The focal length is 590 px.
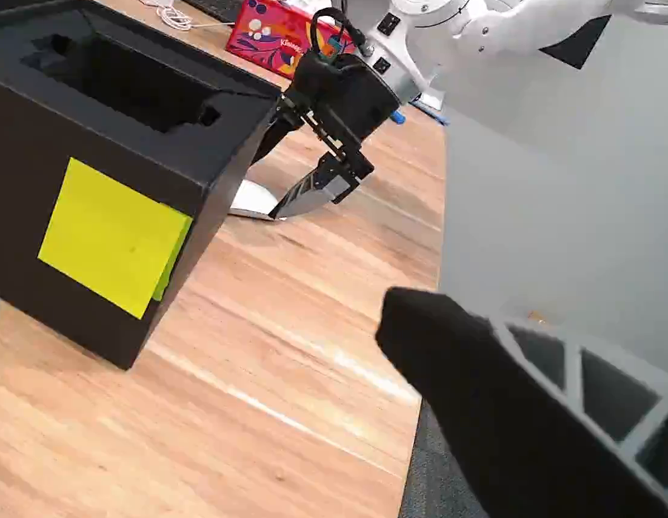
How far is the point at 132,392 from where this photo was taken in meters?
0.379

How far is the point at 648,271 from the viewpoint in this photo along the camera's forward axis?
1715 mm

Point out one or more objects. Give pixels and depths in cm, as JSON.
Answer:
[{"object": "box", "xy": [59, 181], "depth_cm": 32.0}]

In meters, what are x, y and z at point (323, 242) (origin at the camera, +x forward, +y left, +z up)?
(0.649, 0.006, 0.015)

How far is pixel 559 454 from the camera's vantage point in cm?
7.8

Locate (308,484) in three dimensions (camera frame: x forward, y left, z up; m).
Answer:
(0.397, 0.014, -0.144)

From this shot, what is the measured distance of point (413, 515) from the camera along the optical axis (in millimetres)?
1496

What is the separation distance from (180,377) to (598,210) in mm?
1486

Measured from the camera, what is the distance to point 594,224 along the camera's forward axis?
1.665m

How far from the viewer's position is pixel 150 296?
0.349 m

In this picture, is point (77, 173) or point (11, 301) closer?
point (77, 173)

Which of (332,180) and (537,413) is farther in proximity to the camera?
(332,180)

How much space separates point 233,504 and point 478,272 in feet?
4.931

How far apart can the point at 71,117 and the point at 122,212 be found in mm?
62

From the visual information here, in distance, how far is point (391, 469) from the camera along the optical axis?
1.457ft

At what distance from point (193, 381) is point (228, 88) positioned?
0.754ft

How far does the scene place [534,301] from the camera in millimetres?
1804

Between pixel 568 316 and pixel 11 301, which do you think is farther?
pixel 568 316
